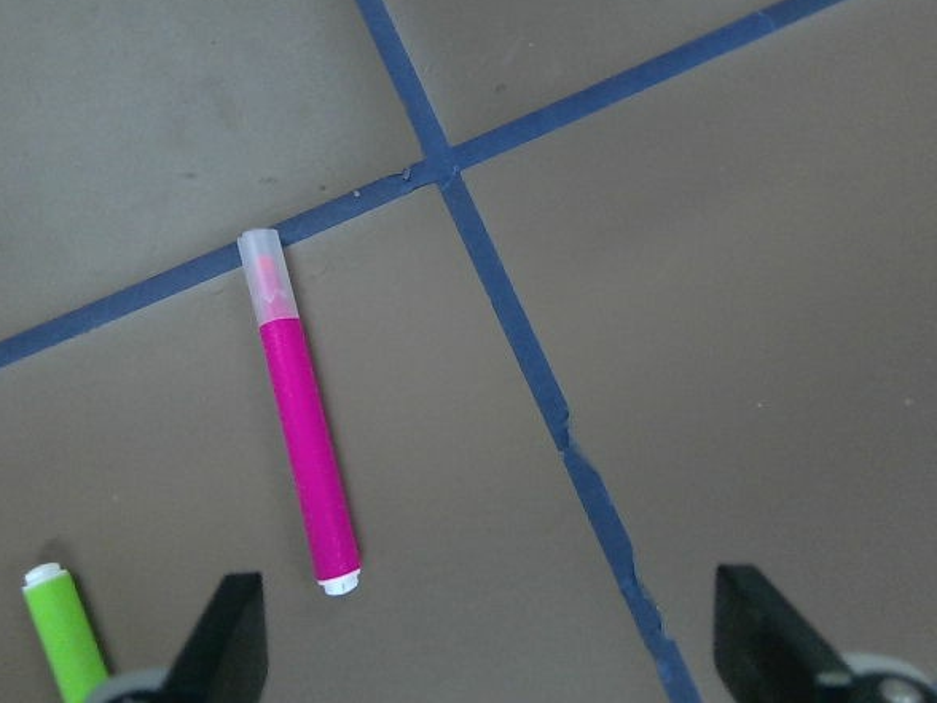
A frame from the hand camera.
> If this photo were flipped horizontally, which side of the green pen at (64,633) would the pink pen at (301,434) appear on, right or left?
left
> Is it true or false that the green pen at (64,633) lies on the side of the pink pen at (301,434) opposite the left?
false
